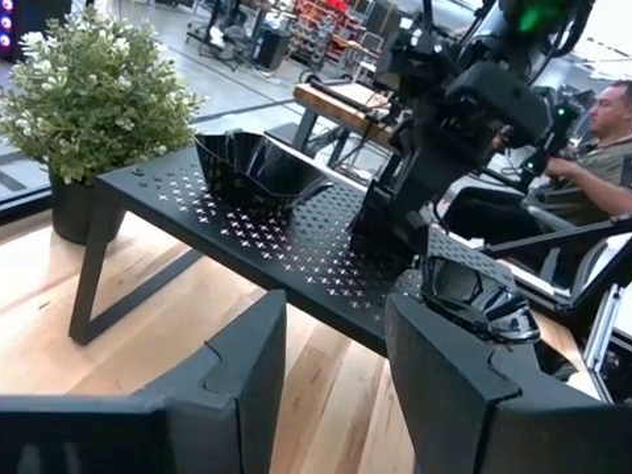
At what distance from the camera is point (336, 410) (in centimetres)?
39.4

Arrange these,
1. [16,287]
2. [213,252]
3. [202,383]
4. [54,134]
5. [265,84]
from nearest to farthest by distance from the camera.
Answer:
[202,383] → [213,252] → [54,134] → [16,287] → [265,84]

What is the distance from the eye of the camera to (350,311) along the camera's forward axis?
26.1 cm

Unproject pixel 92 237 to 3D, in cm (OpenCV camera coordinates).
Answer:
(-15.5, 0.1, 29.0)

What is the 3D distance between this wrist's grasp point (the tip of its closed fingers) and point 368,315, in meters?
0.160

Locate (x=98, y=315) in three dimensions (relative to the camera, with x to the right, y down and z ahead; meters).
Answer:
(-0.193, 0.069, 0.370)

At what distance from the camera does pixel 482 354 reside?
73 millimetres

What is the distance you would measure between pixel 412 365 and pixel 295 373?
13.48 inches

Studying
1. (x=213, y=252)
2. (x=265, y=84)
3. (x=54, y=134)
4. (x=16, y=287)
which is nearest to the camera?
(x=213, y=252)

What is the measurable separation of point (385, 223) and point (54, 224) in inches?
13.24

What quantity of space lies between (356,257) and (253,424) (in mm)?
262

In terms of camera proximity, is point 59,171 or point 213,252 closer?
point 213,252

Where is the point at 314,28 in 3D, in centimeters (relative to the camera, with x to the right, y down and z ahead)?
(-2.7, -256.7, 525.4)

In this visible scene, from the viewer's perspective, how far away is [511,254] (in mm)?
764

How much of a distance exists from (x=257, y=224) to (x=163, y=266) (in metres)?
0.207

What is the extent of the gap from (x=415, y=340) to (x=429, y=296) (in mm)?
217

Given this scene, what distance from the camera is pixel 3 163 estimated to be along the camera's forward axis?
1831mm

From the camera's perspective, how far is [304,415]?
37.3 cm

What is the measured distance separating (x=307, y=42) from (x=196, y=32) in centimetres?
138.2

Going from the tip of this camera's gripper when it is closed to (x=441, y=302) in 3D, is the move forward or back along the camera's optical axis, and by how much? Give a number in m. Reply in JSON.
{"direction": "forward", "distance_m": 0.182}

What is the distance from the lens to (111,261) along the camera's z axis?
43.3 cm

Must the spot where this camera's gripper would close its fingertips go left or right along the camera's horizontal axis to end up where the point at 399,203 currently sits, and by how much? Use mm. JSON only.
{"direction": "right", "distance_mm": 58}

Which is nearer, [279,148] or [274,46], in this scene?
[279,148]

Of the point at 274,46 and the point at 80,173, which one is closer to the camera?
the point at 80,173

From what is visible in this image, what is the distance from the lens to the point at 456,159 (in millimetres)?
339

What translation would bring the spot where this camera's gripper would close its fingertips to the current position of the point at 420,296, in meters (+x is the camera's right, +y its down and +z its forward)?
(0.067, 0.022, 0.194)

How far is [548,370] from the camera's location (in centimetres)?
58.2
